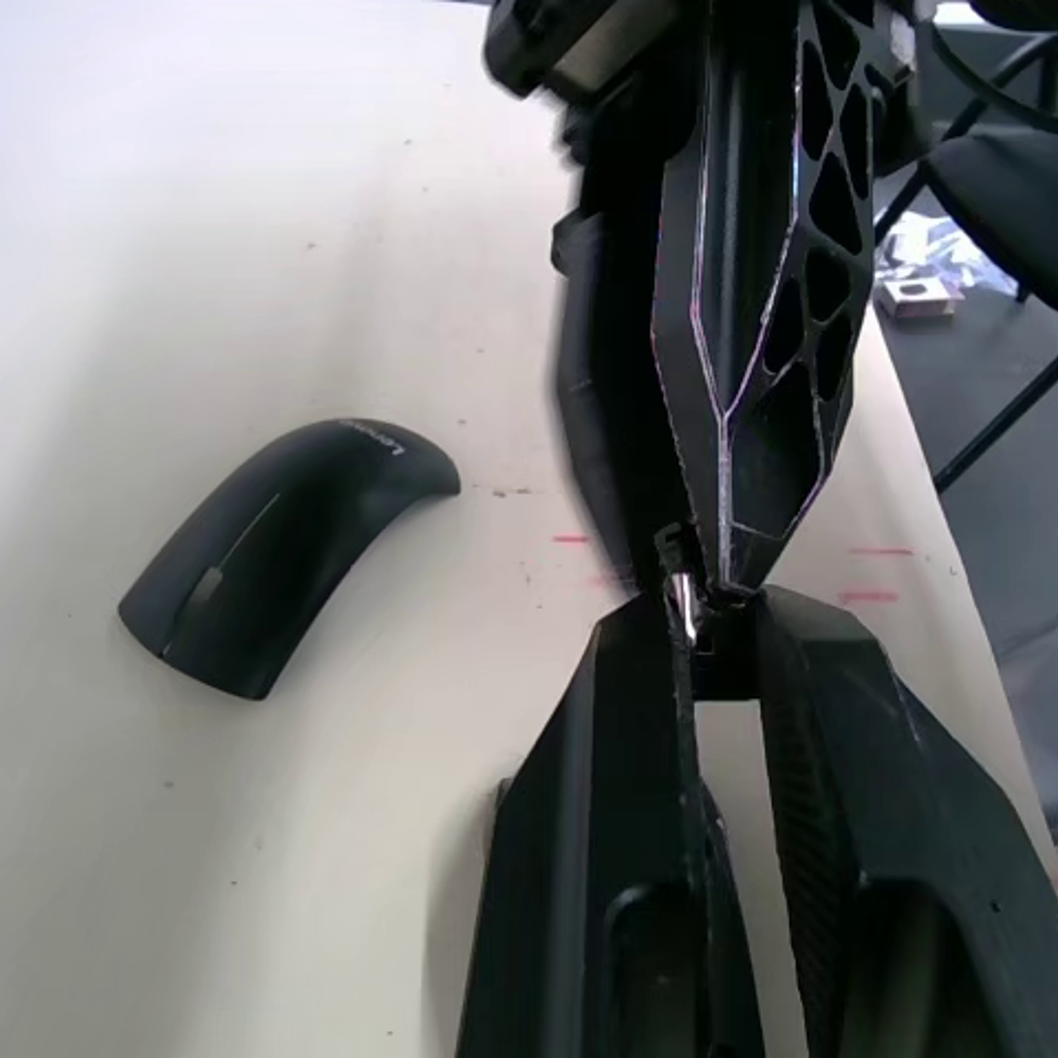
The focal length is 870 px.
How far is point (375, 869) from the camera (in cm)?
21.4
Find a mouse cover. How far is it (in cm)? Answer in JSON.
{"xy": [292, 554], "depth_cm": 24.8}
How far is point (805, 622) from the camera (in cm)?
8.4
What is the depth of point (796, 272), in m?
0.097
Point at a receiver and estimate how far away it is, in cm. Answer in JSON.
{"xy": [682, 602], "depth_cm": 9.3}
